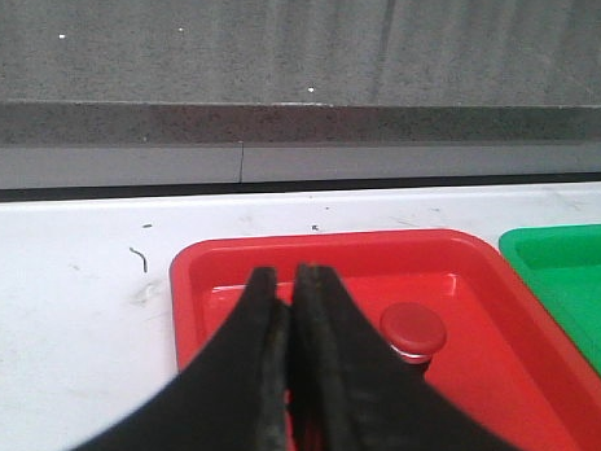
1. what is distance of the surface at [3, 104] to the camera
around 0.503m
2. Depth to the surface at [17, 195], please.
around 0.563m
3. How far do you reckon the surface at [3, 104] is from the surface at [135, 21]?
around 0.243m
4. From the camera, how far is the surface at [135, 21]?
around 0.700m
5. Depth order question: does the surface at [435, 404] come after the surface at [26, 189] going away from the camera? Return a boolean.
false
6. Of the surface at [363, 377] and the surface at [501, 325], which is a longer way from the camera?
the surface at [501, 325]
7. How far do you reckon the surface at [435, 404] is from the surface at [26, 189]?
around 0.559m
